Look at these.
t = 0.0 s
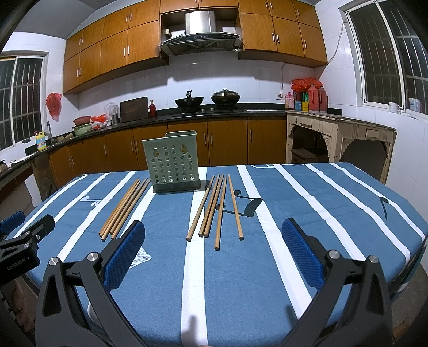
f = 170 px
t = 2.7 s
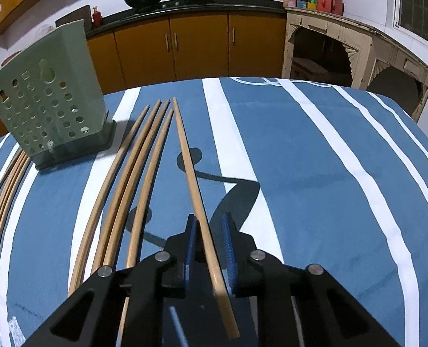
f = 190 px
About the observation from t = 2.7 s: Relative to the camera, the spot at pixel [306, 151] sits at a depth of 0.18 metres.
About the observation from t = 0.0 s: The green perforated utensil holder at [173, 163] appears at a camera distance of 0.40 metres.
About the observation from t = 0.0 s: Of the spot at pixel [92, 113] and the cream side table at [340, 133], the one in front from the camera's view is the cream side table at [340, 133].
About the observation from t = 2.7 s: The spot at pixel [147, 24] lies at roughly 0.88 metres from the camera.
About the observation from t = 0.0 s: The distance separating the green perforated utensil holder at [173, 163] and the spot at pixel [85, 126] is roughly 2.24 metres.
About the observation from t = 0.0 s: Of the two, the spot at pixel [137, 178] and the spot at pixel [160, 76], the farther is the spot at pixel [160, 76].
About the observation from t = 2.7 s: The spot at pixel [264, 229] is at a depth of 0.13 metres.
